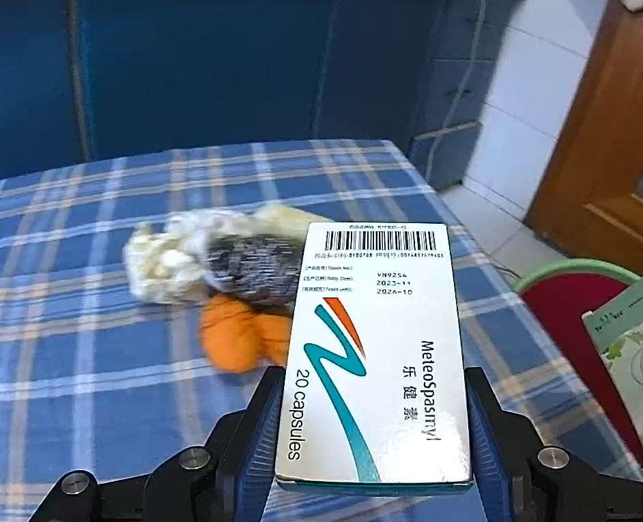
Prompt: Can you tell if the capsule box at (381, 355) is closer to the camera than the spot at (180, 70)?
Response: Yes

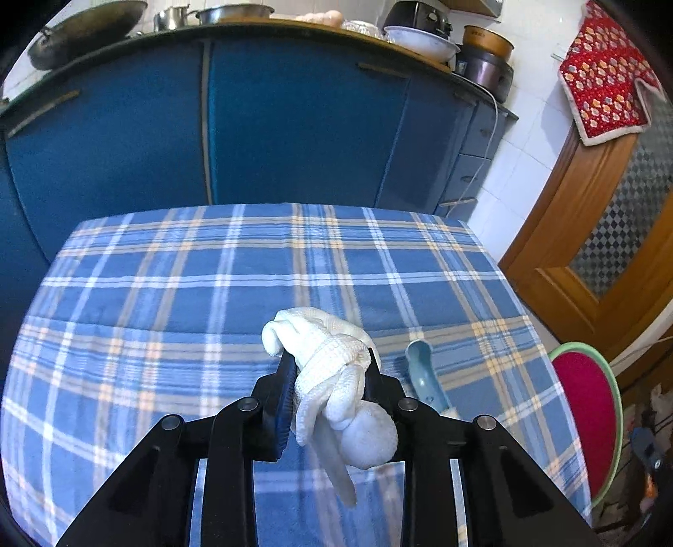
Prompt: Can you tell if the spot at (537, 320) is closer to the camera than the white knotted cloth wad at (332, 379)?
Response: No

